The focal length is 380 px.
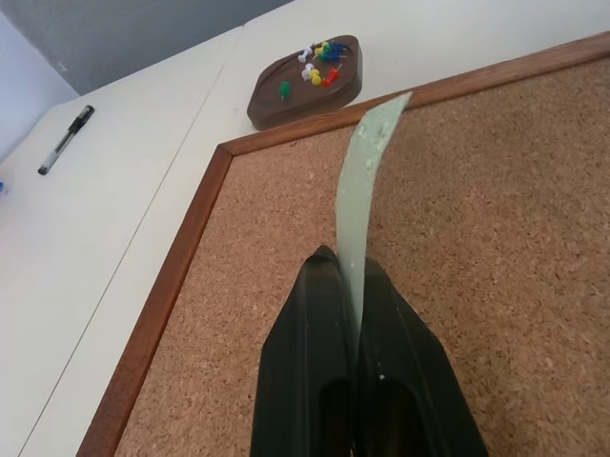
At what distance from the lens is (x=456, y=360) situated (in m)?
0.113

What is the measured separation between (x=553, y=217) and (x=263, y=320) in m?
0.113

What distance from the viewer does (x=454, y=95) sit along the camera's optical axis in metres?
0.192

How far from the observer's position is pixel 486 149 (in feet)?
0.528

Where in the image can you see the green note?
[367,181]

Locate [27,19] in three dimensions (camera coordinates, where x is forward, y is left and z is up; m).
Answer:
(0.691, 0.514, 0.394)

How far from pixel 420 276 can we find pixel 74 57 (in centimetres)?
86.9

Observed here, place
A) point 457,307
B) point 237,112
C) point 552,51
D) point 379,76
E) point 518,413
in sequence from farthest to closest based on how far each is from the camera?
point 237,112 → point 379,76 → point 552,51 → point 457,307 → point 518,413

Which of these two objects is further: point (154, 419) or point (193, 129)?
point (193, 129)

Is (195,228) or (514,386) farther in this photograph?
(195,228)

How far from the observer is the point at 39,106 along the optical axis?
715mm

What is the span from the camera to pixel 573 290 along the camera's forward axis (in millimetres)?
111

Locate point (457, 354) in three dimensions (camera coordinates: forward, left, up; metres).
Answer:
(0.114, -0.047, -0.038)

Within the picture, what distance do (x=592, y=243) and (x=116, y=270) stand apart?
254 mm

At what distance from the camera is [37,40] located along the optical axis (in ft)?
2.361

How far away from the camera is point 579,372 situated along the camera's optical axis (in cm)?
9.8

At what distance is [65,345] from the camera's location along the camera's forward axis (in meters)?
0.223

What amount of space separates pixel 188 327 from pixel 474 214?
0.129 metres
